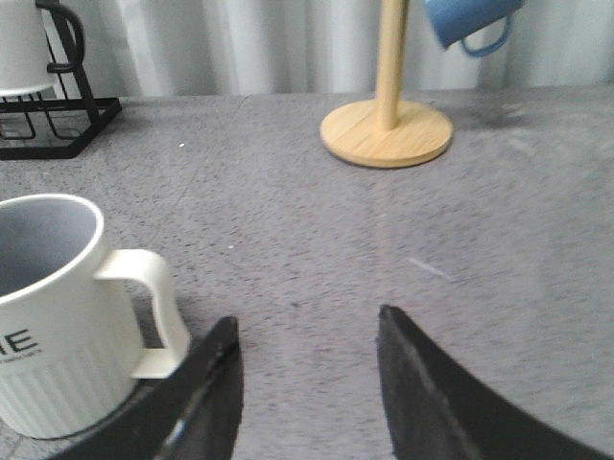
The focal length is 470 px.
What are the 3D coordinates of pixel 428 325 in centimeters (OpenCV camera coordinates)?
(6.7, 6.0, 26.7)

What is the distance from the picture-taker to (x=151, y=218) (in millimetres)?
373

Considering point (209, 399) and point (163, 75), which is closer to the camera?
point (209, 399)

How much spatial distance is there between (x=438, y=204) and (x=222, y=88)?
1.209 feet

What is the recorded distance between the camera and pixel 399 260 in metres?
0.31

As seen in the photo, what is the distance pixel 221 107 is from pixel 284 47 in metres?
0.11

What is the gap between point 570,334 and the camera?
25.6cm

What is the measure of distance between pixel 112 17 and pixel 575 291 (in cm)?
56.3

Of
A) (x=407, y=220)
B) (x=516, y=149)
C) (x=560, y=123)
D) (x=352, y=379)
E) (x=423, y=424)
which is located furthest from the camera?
(x=560, y=123)

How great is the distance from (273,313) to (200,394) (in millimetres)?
204

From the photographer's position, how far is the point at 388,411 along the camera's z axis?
0.352ft

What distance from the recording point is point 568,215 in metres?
0.34

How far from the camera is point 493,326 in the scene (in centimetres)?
26.3

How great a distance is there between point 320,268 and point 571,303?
14.9 centimetres

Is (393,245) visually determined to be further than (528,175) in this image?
No

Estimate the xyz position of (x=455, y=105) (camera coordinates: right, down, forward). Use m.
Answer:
(0.158, -0.126, 0.518)

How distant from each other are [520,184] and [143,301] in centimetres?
29.8

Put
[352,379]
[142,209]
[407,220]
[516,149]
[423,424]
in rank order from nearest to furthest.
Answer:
[423,424]
[352,379]
[407,220]
[142,209]
[516,149]

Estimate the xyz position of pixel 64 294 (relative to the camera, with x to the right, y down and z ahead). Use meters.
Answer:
(-0.094, 0.029, 0.181)

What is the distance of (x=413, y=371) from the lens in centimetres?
8.4

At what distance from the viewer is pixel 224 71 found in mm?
604

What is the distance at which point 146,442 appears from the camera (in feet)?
0.22
